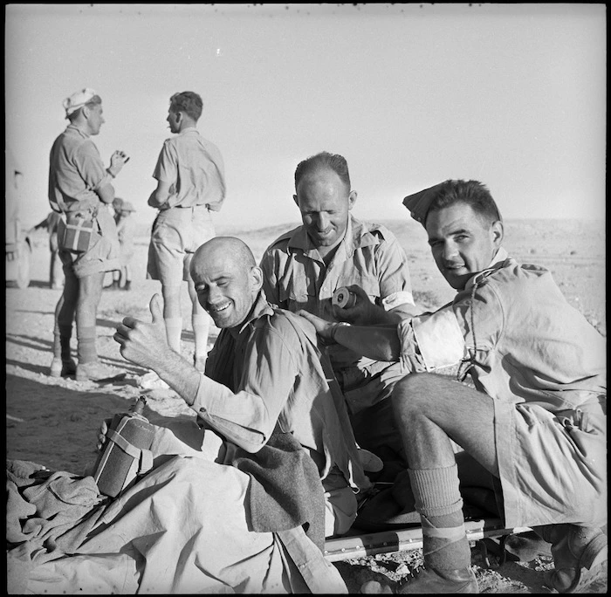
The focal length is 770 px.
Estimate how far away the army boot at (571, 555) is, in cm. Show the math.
Endpoints: (536, 533), (606, 533)
True size ≈ 29.3 cm
Size in pixels = 606 - 536 = 70 px
Distance from the camera = focal length * true size / size in pixels = 770 * 29.3 / 70 = 322.3 cm
